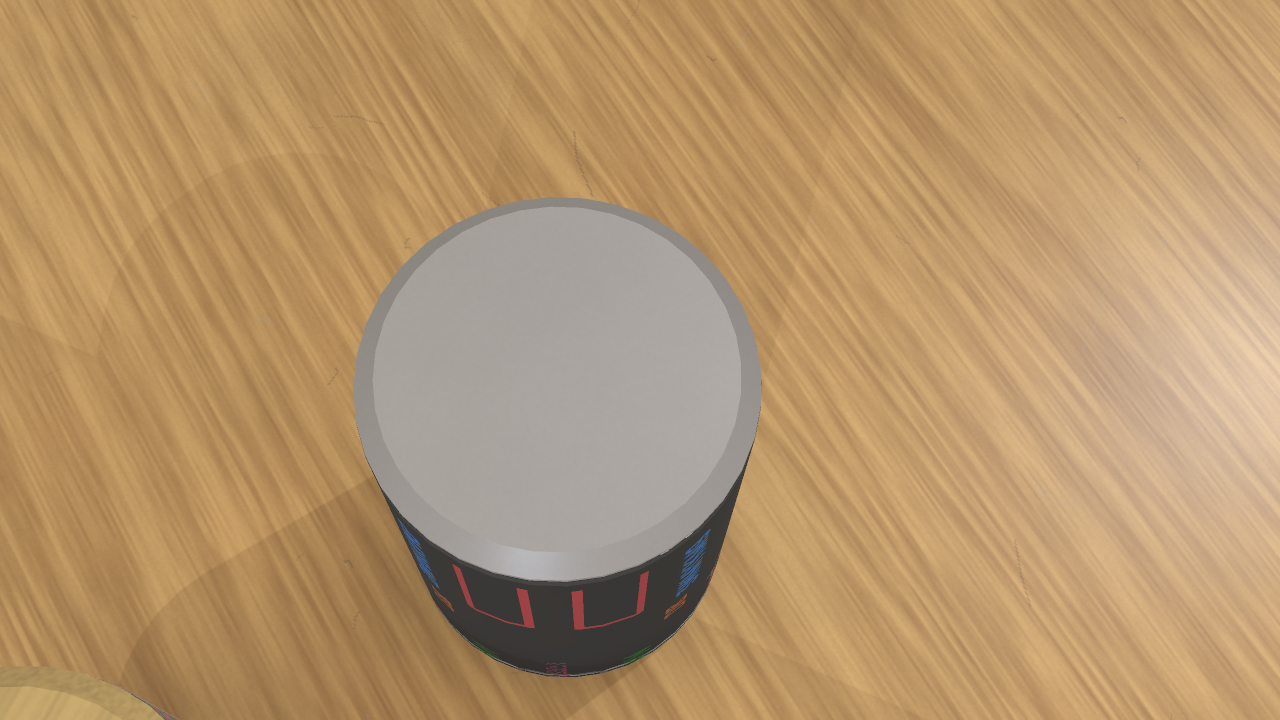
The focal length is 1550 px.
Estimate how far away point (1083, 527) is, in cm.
38.4
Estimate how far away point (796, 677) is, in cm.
36.9
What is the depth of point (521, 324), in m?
0.28
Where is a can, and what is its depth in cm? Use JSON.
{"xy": [560, 427], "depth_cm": 27.4}
